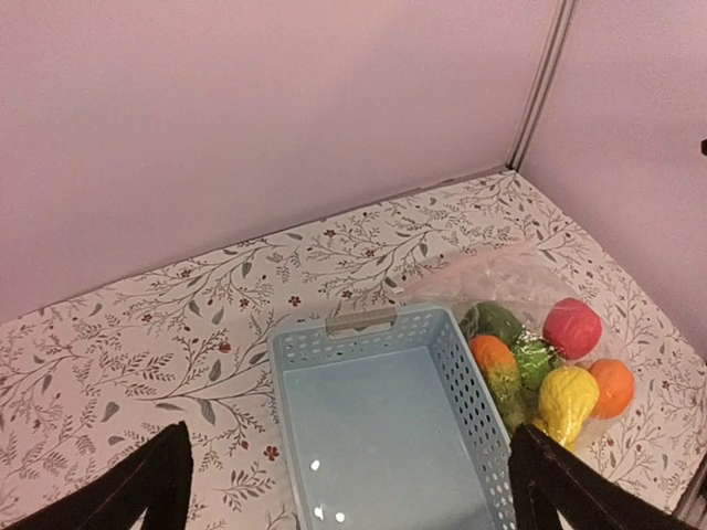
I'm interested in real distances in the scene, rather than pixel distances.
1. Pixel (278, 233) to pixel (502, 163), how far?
578mm or so.
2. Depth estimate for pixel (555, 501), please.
I'd estimate 66mm.
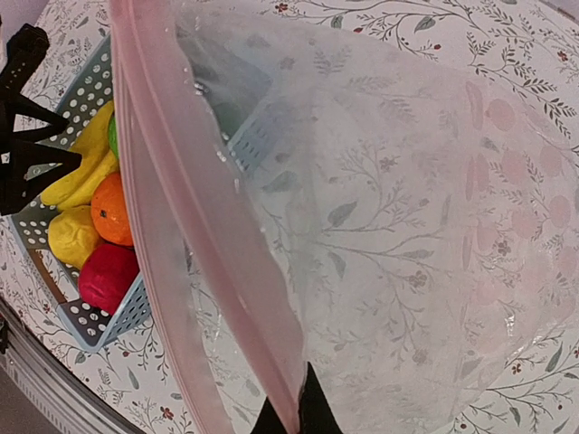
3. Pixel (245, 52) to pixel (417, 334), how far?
328mm or so.
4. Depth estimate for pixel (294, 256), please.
I'd estimate 274mm.
